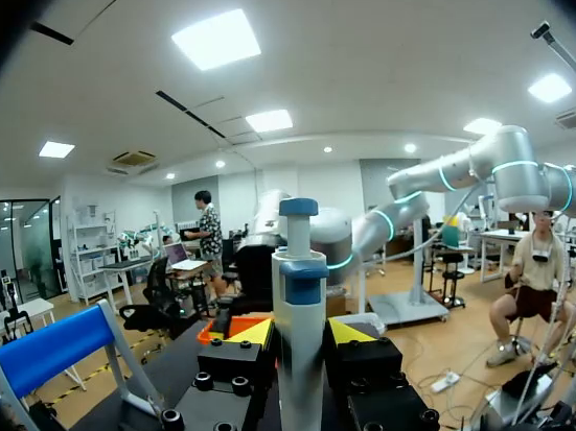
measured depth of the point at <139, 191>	4.782 metres
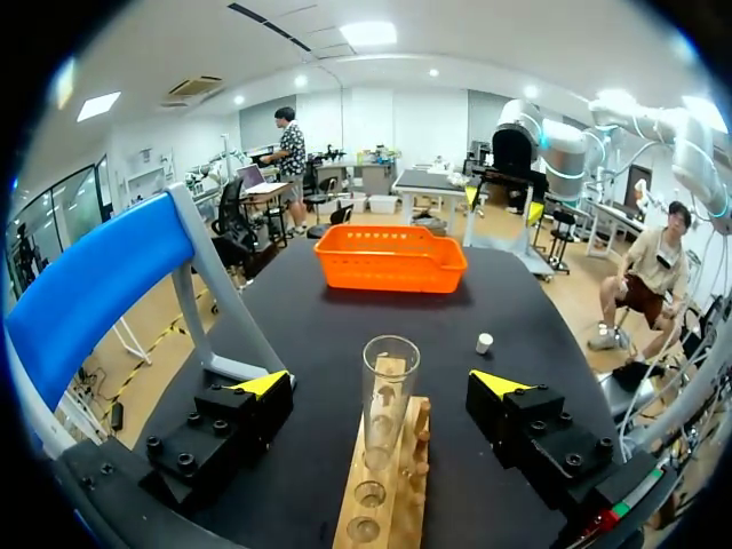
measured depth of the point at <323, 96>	3.947 metres
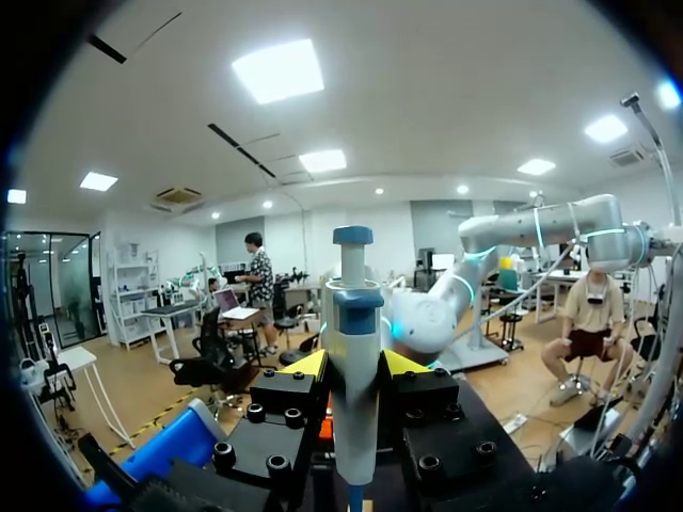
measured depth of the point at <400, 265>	5.232 metres
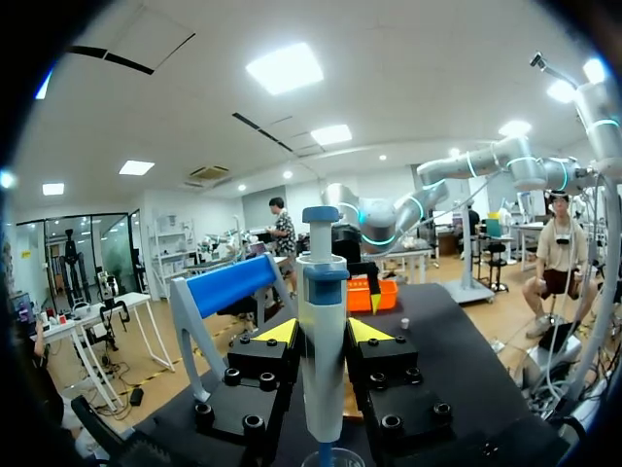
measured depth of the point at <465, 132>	2.886 metres
